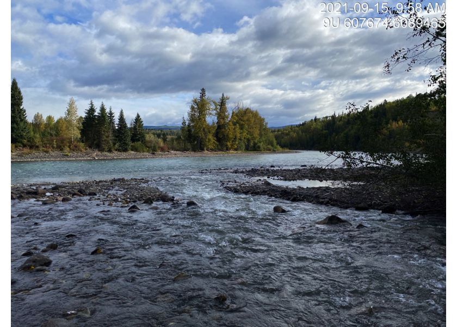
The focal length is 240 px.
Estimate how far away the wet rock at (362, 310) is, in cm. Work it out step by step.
Opposite edges: (352, 309), (372, 309)
Physical size ≈ 30.8 cm
Apparent size = 372 - 352 = 20 px
Distance from the camera = focal length · physical size / apparent size = 240 · 30.8 / 20 = 369.6 cm
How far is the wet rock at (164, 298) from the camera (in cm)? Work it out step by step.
Opposite edges: (156, 301), (174, 299)
Physical size ≈ 30.4 cm
Apparent size = √((174 - 156)² + (301 - 299)²) = 18 px
Distance from the camera = focal length · physical size / apparent size = 240 · 30.4 / 18 = 405.3 cm
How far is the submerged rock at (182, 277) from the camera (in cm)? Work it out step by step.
Opposite edges: (172, 279), (189, 275)
Physical size ≈ 35.2 cm
Apparent size = √((189 - 172)² + (279 - 275)²) = 17 px
Distance from the camera = focal length · physical size / apparent size = 240 · 35.2 / 17 = 496.9 cm
